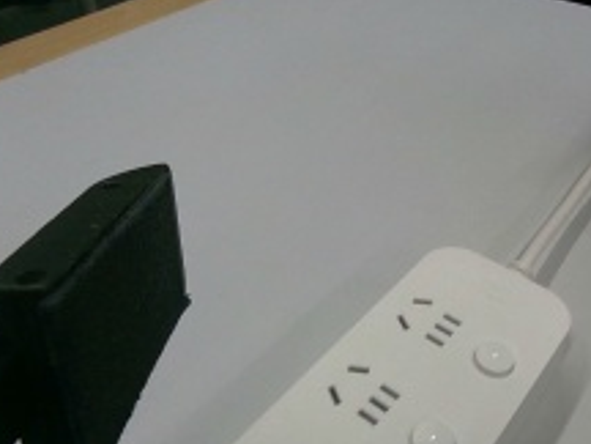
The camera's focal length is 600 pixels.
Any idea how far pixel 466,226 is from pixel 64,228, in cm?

About 26.3 cm.

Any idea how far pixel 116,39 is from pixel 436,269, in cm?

About 38.2 cm.

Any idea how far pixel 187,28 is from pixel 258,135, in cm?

About 18.9 cm.

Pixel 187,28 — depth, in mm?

The camera is 532 mm from pixel 187,28.

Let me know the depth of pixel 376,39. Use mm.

Approximately 505 mm.

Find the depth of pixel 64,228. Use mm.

86 mm or so.

